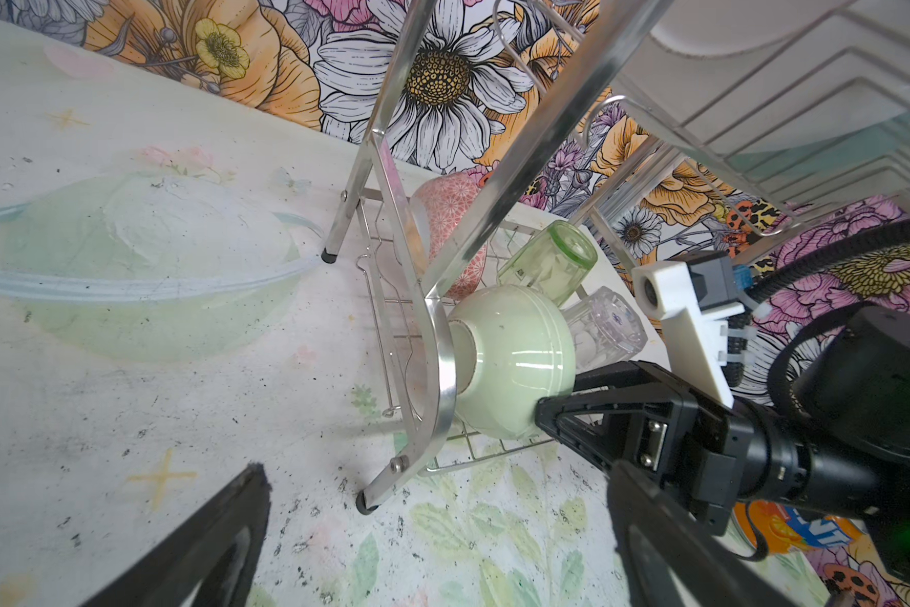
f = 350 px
Which way the dish rack at (614, 38) moves to reach the pink patterned bowl at (447, 193), left or right in the image: left.
To avoid the pale green ceramic bowl at (512, 339), the gripper should sidestep left.
Pushing the pink patterned bowl at (447, 193) to the dish rack at (614, 38) moves it, in depth from the camera, closer
Vertical direction in the photo, the pale green ceramic bowl at (512, 339) to the dish rack at (614, 38): up.
the on-screen vertical direction for getting the pale green ceramic bowl at (512, 339) to the pink patterned bowl at (447, 193) is up
the dish rack at (614, 38) is the destination; in depth from the camera, the pale green ceramic bowl at (512, 339) goes closer
